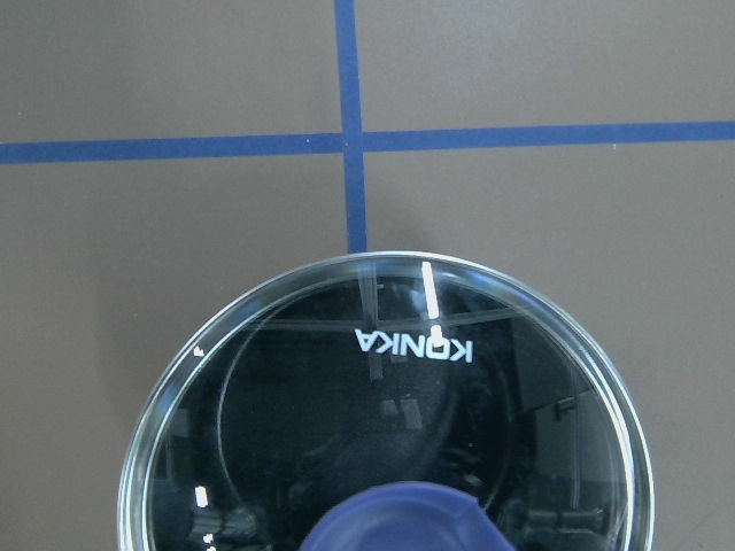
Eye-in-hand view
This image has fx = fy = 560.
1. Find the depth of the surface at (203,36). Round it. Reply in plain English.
Depth: 27 cm.
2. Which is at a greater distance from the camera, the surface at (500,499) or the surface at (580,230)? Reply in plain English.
The more distant is the surface at (580,230).
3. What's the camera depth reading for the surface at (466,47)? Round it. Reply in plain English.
About 28 cm from the camera.
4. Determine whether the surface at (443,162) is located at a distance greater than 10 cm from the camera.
yep
